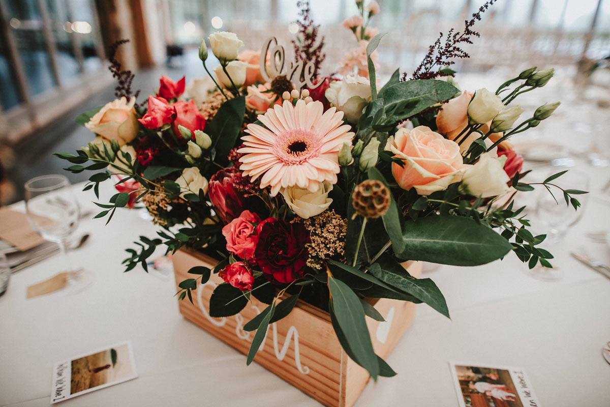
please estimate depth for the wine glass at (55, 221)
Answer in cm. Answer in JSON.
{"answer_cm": 63.0}
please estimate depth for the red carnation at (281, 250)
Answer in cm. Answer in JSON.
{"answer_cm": 37.1}
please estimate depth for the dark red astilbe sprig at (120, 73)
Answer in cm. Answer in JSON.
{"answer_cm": 46.4}
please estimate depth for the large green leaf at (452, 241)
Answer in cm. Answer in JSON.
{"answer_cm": 35.2}
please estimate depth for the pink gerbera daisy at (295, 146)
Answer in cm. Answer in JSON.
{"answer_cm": 38.1}
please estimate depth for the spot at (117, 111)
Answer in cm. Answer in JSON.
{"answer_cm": 47.5}
